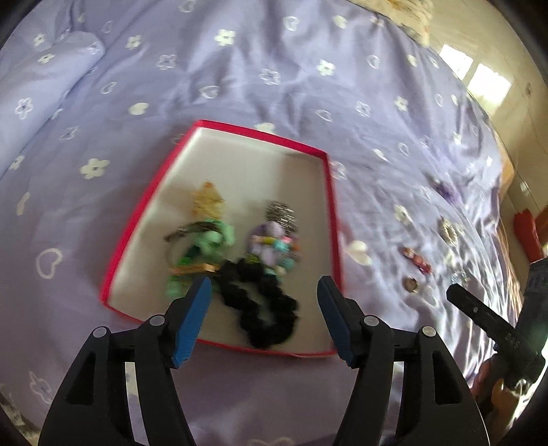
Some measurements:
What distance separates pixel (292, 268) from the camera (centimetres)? 21.6 centimetres, roughly.
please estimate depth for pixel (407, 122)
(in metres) Looks like 0.448 metres.
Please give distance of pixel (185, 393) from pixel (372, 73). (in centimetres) roughly 68.6 centimetres
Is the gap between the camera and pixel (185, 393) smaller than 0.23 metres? Yes.
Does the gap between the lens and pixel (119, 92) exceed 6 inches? Yes.
